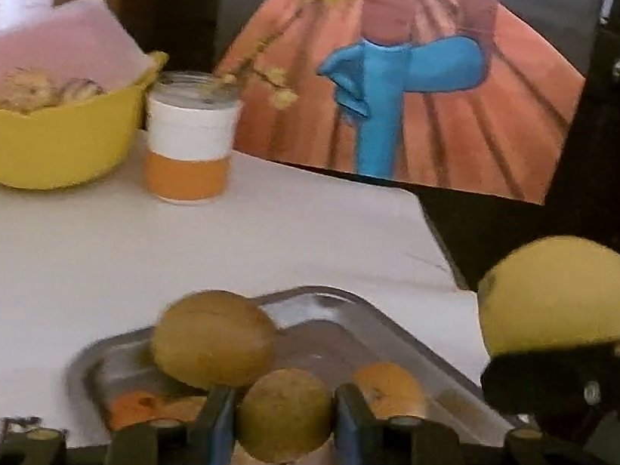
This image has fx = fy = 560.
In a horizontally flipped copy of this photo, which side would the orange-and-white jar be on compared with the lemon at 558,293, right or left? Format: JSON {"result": "right"}
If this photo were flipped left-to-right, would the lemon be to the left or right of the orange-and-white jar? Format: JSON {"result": "left"}
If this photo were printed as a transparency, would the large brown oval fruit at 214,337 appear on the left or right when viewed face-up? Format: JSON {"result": "left"}
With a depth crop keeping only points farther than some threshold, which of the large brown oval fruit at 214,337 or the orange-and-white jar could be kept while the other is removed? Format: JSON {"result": "the orange-and-white jar"}
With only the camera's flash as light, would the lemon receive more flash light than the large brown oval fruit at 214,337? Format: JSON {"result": "yes"}
